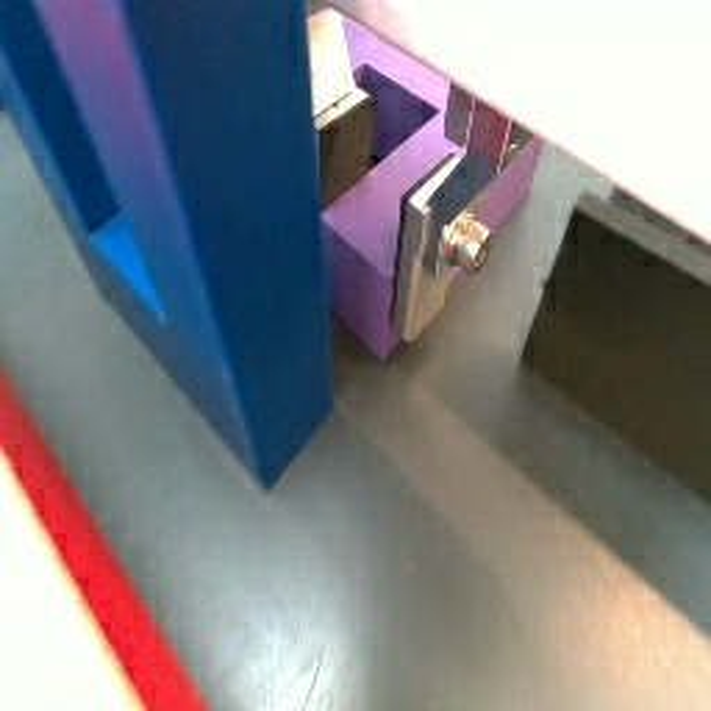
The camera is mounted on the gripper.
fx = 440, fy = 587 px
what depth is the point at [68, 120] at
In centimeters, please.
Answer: 11.3 centimeters
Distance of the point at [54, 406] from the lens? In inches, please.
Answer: 5.7 inches
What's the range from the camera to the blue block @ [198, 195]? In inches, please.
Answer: 2.7 inches
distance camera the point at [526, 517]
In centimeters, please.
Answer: 12.3 centimeters
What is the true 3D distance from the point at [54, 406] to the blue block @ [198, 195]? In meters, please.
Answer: 0.110 meters
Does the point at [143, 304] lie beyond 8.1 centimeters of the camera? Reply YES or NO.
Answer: YES
